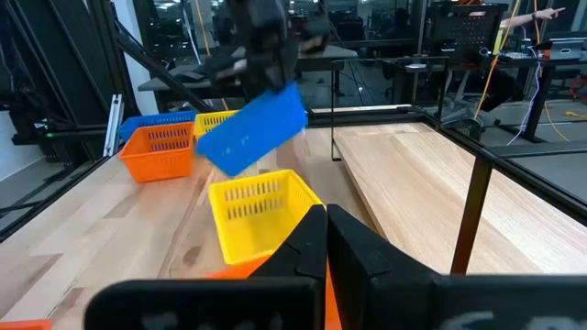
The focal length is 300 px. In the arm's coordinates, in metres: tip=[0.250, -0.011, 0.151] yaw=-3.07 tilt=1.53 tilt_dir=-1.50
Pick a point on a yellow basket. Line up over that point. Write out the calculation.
Yellow basket: at (261, 203)
Spot straight below the gripper: below the image
Error right in the image ~ -0.063 m
Error up in the image ~ 0.258 m
Image right, in the arm's axes = (cos(yaw), sin(yaw)) = (cos(-3.07), sin(-3.07)) = (-0.997, -0.072)
Image up, in the arm's axes = (-sin(yaw), cos(yaw)) = (0.072, -0.997)
Move = error right * image right + error up * image up = -0.063 * (-0.997, -0.072) + 0.258 * (0.072, -0.997) = (0.081, -0.253) m
New position = tip + move = (0.250, -0.011) + (0.081, -0.253) = (0.331, -0.264) m
Distance to move = sqrt(0.081**2 + (-0.253)**2) = 0.266 m
Lined up to begin with (within 0.02 m)? 0.266 >= 0.02, so no
